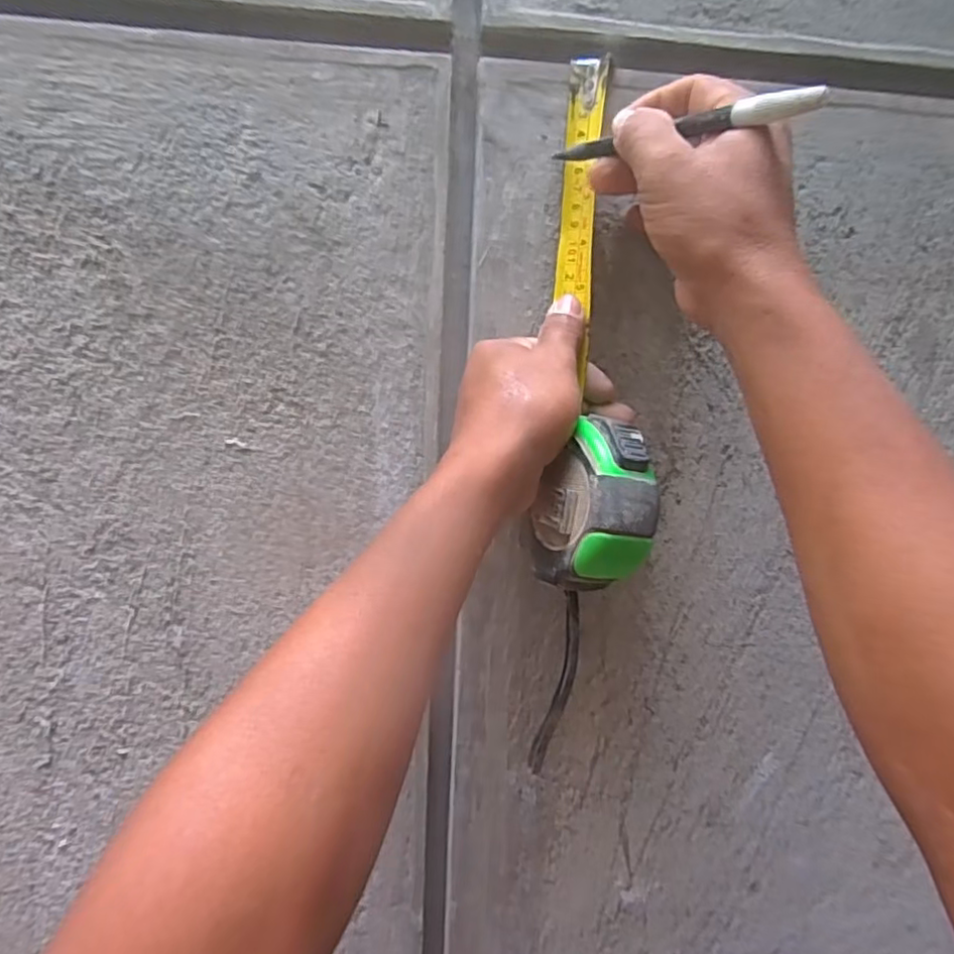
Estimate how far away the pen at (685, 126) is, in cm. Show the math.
Edges: (557, 161), (829, 92)
Real size parallel to the image plane ≈ 13.5 cm
Size in pixels = √((829 − 557)² + (161 − 92)²) = 281 px
Focal length ≈ 630 px
Depth = focal length × real size / size in pixels = 630 × 13.5 / 281 = 30.3 cm
